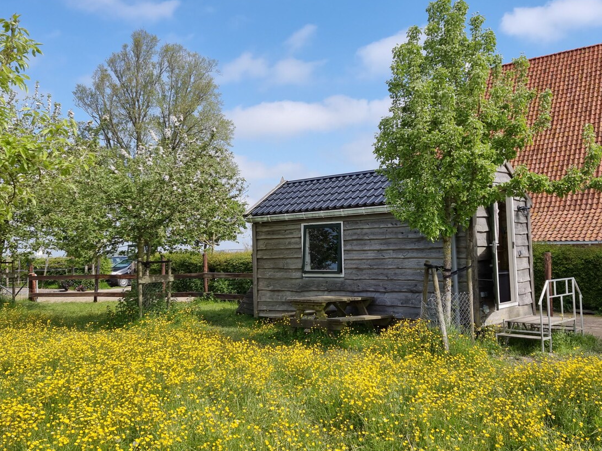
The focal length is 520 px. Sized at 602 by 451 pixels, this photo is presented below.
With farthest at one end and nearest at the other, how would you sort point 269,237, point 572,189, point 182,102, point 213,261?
point 182,102
point 213,261
point 269,237
point 572,189

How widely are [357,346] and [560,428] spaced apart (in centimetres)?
487

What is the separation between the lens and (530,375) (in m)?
7.20

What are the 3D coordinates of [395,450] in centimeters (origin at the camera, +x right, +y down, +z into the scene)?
(97, 230, 535)

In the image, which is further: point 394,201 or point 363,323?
point 363,323

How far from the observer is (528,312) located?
12191 mm

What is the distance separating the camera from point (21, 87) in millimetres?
6014

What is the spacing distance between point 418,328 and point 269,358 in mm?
3076

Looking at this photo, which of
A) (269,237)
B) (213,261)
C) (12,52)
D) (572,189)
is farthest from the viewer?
(213,261)

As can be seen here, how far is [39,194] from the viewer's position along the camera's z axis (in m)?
15.8

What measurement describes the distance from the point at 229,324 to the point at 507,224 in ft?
24.7

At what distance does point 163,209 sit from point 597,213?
46.1ft

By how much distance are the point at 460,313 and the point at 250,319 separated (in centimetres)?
641

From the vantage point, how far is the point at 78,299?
23.7 m

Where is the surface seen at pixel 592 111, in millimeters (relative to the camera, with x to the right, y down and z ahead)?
(11293, -4404, 20177)

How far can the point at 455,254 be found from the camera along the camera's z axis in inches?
429

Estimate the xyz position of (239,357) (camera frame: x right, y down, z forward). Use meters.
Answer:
(-0.96, 2.06, 8.20)

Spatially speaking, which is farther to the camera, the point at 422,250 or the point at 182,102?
the point at 182,102

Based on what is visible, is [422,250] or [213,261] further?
[213,261]

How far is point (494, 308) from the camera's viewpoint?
36.7ft

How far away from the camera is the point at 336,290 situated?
12800 mm

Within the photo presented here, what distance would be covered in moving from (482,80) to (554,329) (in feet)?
18.1

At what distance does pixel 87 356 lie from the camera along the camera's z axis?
8.41 m
